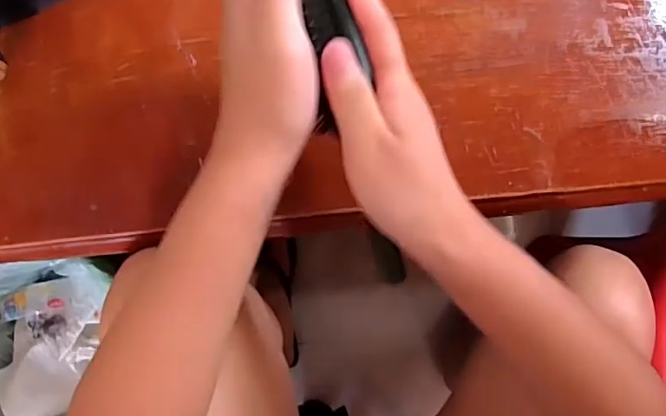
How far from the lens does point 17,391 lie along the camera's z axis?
537 mm

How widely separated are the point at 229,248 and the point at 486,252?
12.9cm

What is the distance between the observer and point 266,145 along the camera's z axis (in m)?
0.247

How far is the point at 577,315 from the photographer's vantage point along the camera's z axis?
27.1cm

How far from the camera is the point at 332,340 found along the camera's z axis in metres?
0.770

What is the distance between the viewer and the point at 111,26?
368 millimetres

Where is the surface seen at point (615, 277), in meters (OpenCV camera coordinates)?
(0.203, 0.047, 0.341)

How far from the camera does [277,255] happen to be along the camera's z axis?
743 mm

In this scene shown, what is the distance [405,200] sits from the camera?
25.7cm

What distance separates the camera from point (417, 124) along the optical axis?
10.16 inches

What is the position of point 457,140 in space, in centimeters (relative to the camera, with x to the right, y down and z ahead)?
(8.7, -4.7, 36.3)

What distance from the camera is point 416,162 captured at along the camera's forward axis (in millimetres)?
252

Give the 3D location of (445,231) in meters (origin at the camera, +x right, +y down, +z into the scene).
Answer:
(0.055, 0.011, 0.257)
